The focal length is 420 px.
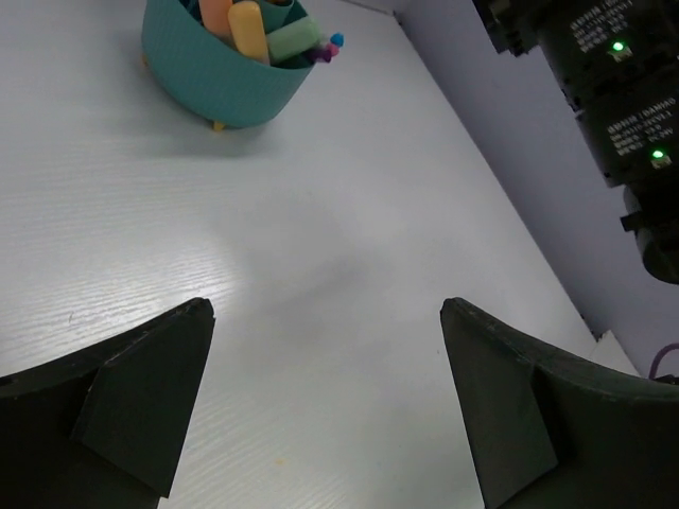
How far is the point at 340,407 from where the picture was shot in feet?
1.11

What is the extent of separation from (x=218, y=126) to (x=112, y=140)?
9.6cm

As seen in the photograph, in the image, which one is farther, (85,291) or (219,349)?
(219,349)

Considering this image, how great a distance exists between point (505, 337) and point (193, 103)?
1.143 feet

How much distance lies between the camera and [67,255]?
27.1 centimetres

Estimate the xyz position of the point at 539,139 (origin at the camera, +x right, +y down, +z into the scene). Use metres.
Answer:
(0.343, -0.211, 0.717)

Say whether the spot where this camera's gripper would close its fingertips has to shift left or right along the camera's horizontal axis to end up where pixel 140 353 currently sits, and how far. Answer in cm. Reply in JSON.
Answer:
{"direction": "left", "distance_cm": 4.2}

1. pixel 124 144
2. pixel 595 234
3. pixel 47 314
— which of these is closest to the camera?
pixel 47 314

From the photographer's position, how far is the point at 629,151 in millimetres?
216

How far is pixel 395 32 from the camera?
0.76 meters

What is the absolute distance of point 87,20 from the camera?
0.37 meters

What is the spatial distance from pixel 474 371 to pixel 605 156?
176 mm

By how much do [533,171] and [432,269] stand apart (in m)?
0.37

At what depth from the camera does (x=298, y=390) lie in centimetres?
32.5

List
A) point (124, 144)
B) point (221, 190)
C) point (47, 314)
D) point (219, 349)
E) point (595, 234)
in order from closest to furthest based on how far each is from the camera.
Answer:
point (47, 314)
point (219, 349)
point (124, 144)
point (221, 190)
point (595, 234)

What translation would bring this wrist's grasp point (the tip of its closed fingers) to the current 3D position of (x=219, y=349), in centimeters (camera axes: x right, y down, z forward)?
(-8.4, 4.9, 15.3)

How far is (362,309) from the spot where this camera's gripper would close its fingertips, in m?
0.26

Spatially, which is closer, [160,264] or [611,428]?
[611,428]

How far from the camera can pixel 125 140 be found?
1.099 ft

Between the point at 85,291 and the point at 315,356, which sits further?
the point at 315,356

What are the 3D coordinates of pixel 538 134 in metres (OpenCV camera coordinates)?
(0.340, -0.220, 0.716)

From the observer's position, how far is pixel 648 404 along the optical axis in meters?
0.05

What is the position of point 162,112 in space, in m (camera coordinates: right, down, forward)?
(-0.161, -0.132, 0.370)

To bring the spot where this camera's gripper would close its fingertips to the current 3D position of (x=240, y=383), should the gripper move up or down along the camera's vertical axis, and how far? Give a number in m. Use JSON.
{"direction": "down", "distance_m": 0.073}

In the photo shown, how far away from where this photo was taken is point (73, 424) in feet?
0.24

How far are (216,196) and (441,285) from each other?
0.908ft

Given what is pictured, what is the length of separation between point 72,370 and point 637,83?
0.26 m
